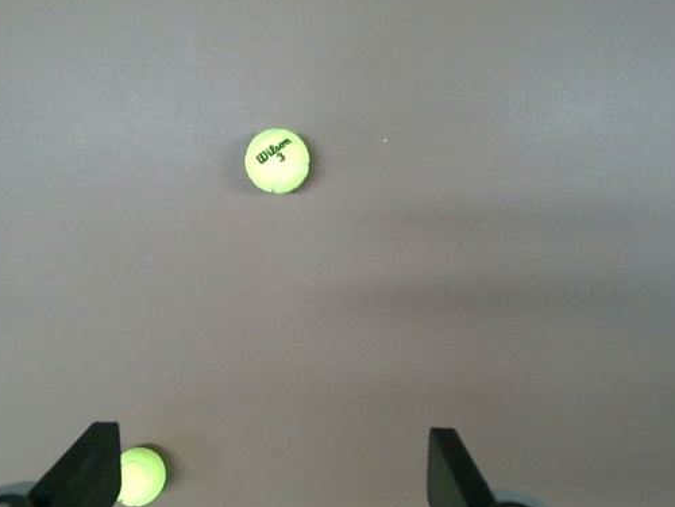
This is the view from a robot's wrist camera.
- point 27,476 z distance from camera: 65.5cm
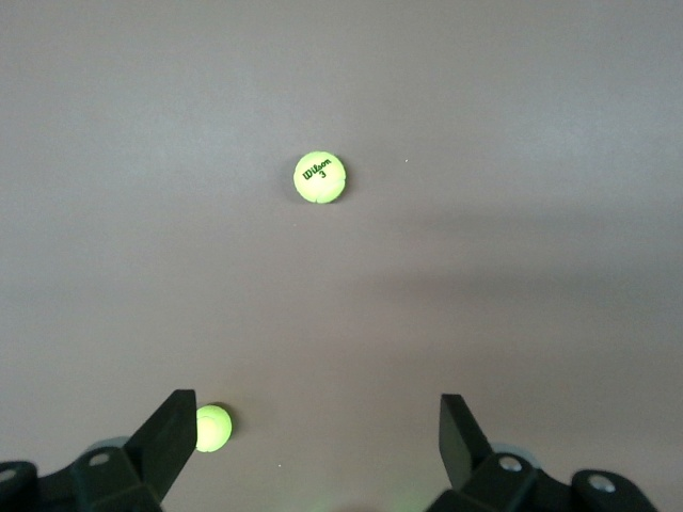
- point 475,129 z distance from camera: 57.3cm
